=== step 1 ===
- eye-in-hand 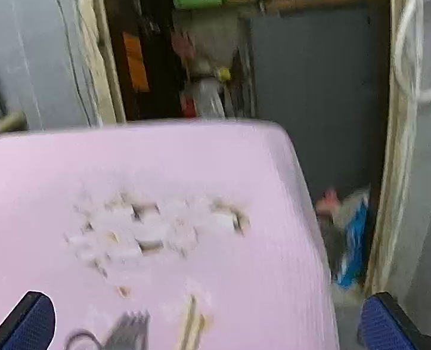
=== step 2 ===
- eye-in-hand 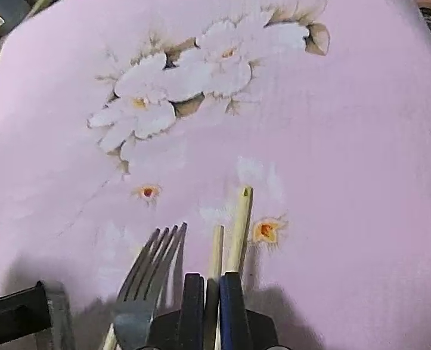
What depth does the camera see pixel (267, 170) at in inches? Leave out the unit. 6.5
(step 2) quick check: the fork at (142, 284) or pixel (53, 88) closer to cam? fork at (142, 284)
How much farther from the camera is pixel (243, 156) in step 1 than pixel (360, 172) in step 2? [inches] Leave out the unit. 12.8
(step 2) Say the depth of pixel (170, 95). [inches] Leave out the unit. 9.5
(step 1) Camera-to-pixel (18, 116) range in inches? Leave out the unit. 32.7
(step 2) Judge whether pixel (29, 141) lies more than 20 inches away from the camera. Nope
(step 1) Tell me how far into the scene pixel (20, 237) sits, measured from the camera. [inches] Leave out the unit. 14.6
